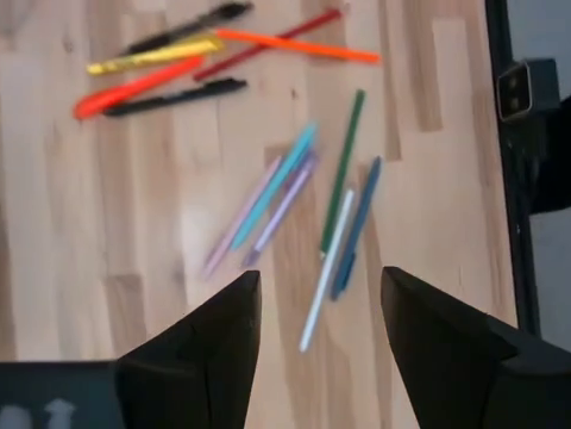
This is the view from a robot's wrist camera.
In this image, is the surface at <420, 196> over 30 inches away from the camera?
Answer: nope
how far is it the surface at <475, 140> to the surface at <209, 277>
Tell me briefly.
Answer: About 11.5 inches apart.
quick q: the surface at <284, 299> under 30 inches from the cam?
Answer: yep
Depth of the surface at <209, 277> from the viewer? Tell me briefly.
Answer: Roughly 14.8 inches from the viewpoint.
